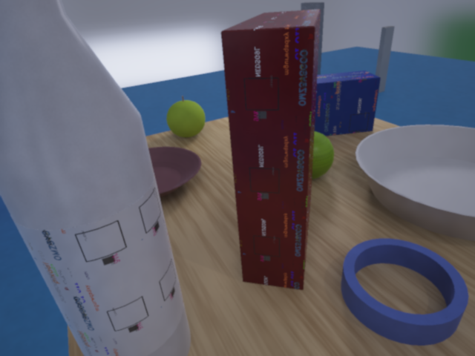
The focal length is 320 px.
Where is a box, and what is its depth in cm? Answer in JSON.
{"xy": [272, 139], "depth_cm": 22.7}
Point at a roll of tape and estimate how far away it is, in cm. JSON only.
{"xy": [395, 320], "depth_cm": 23.7}
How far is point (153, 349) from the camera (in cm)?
21.1
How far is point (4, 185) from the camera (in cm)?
14.3
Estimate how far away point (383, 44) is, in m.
3.119
